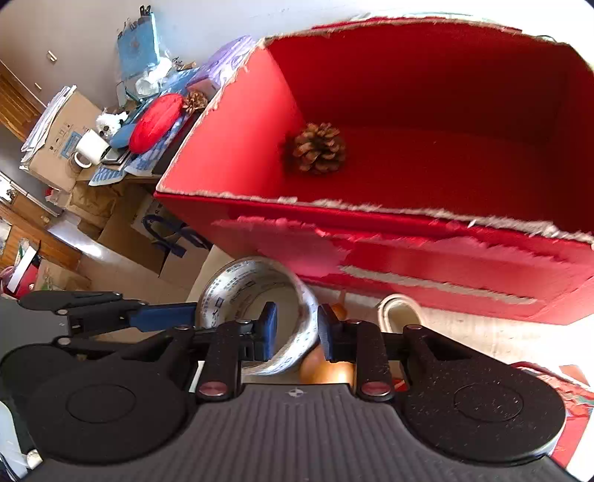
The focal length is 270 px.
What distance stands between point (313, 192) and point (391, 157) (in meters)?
0.09

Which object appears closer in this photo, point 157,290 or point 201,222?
point 201,222

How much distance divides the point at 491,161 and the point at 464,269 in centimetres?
18.4

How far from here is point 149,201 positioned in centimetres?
119.3

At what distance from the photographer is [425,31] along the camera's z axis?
0.16 metres

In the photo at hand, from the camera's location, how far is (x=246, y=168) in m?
0.23

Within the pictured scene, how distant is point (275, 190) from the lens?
278 mm

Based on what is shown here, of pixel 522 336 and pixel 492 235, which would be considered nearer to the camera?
pixel 492 235

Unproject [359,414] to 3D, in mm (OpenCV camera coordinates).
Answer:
(12, 35, 47)

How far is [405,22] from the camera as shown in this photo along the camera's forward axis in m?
0.16

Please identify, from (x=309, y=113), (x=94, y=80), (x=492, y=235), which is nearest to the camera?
(x=492, y=235)

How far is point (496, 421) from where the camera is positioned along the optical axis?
0.04 meters

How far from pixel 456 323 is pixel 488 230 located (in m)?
0.13

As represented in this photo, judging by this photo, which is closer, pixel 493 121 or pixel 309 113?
pixel 493 121

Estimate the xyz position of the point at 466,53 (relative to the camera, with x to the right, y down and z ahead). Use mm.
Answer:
(142, -157, 160)

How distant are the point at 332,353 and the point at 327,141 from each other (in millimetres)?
209

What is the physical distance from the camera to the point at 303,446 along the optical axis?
0.04m

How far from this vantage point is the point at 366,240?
0.10 m

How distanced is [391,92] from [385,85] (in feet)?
0.03

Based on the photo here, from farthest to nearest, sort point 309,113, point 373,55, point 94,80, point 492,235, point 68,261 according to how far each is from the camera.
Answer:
point 68,261 > point 94,80 > point 309,113 > point 373,55 > point 492,235

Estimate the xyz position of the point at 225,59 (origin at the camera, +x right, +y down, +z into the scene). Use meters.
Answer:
(-0.143, -0.358, 0.452)

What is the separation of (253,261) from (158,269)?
1.34 m

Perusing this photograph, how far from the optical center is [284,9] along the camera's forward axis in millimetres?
514
